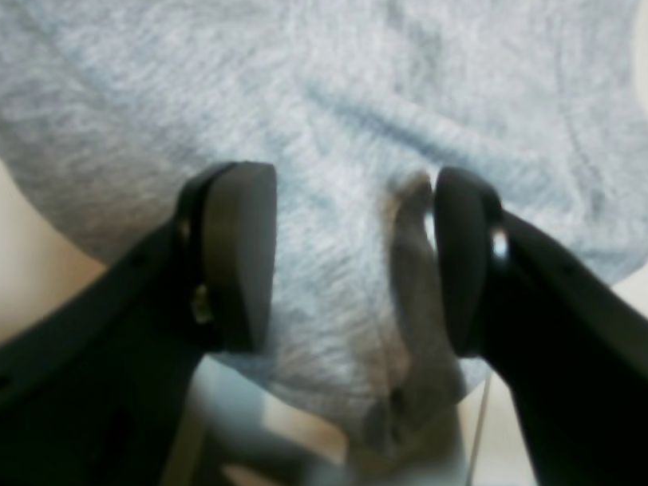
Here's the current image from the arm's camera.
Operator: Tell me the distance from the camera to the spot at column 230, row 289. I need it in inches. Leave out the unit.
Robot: 3.3
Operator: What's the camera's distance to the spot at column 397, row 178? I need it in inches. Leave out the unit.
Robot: 4.5
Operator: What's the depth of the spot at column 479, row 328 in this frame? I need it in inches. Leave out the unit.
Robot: 3.4
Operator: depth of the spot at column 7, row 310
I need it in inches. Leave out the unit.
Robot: 4.1
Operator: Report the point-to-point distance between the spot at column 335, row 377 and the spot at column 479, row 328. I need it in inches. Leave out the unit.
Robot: 1.4
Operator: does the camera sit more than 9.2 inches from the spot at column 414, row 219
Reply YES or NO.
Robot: NO.
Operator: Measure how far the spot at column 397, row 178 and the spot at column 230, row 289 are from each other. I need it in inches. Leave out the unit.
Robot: 2.1
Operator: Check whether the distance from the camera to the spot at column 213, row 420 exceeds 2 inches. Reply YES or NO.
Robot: YES.
